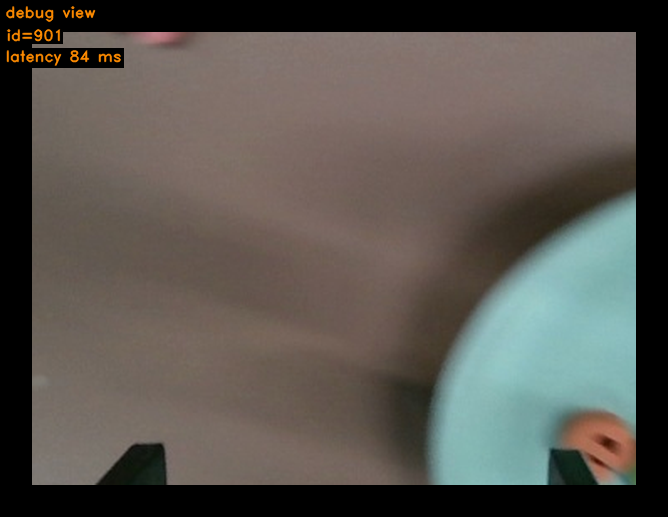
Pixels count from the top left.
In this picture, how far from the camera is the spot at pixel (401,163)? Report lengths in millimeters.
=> 214 millimetres
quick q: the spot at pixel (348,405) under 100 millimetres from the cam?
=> No
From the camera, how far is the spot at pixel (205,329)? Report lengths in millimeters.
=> 245 millimetres
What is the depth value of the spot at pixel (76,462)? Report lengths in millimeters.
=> 273 millimetres
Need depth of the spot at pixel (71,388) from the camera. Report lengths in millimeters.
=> 261 millimetres
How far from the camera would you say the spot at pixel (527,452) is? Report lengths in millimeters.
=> 239 millimetres
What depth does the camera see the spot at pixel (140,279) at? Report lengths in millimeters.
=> 241 millimetres
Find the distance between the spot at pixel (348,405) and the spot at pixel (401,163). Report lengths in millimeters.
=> 95 millimetres
